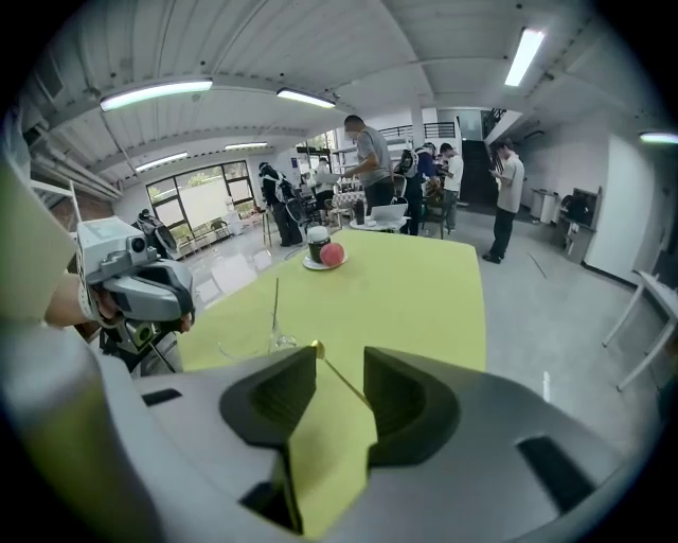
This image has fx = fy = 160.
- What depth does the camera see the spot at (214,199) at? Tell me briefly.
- The range from the camera to the spot at (214,199) is 3.26 metres.
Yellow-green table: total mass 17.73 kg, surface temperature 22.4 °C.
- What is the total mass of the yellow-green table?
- The total mass of the yellow-green table is 17.73 kg.
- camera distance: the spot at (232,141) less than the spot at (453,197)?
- No.
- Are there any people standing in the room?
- Yes, several people are standing in the background.
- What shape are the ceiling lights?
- Long, narrow strips
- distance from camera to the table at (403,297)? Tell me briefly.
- Along the camera's viewing axis, the table at (403,297) is 0.33 metres out.
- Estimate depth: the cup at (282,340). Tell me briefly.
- The estimated depth of the cup at (282,340) from the camera is 0.28 metres.
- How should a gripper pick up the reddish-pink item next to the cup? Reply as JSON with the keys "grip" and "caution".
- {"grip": "Close the jaws gently around its sides", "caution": "Avoid squeezing hard or knocking over the cup beside it"}
